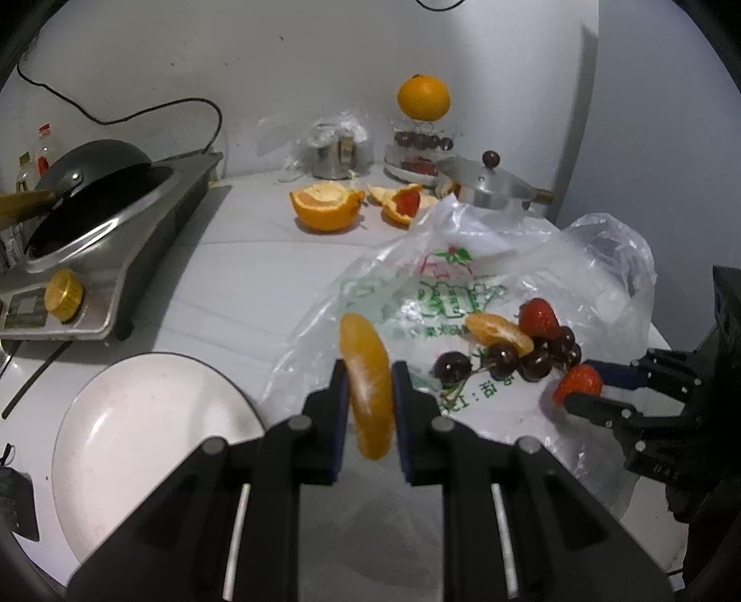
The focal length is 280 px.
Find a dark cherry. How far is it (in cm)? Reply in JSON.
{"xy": [451, 366], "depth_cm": 18.6}
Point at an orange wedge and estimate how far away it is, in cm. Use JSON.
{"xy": [325, 205], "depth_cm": 31.5}
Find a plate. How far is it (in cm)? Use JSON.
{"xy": [145, 412], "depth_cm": 14.6}
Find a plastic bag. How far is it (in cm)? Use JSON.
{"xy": [464, 260], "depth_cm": 22.7}
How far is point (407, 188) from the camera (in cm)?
36.5
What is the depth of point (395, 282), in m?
0.214
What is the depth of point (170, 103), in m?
0.351
